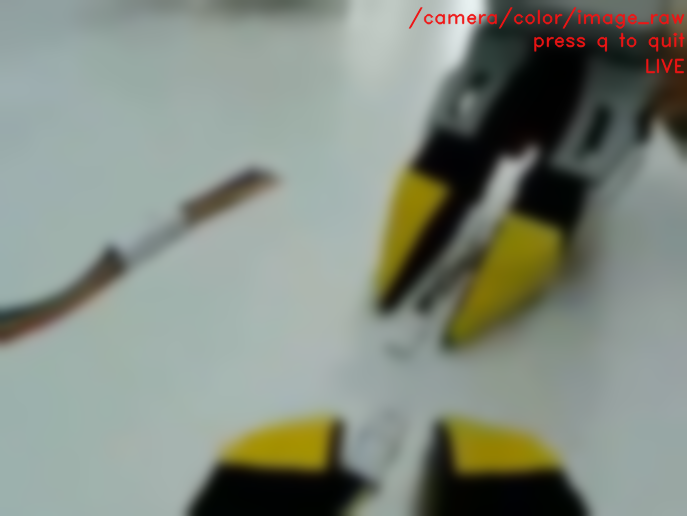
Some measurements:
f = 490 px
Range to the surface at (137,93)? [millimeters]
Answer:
It's about 319 mm away.
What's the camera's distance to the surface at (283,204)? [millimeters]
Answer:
223 mm, roughly.
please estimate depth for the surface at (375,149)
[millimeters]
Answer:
Estimated at 281 mm.
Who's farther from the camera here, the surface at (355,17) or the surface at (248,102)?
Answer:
That would be the surface at (355,17).
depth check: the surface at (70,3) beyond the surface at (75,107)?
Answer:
yes
